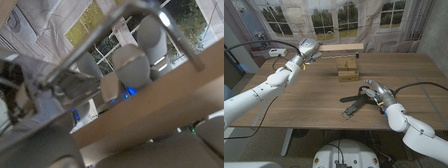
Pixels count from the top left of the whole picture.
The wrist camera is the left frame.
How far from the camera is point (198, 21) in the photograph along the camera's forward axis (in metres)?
0.343

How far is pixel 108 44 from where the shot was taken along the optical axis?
47.2cm

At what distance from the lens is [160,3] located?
36.4 cm

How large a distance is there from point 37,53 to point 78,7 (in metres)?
0.261

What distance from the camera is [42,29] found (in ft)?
1.886

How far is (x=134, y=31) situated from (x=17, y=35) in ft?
1.453

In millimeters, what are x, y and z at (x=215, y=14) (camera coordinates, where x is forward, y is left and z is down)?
(326, -206, -126)

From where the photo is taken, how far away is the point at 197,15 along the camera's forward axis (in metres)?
0.340

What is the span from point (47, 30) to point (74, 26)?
0.115 m

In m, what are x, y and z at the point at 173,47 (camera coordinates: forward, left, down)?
(0.386, -0.146, -0.077)

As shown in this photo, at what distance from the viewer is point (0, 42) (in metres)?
0.666

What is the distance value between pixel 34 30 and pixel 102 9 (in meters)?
0.274

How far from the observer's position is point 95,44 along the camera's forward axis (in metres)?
0.496

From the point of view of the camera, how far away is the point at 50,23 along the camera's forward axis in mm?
549

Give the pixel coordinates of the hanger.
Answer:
[184,90]
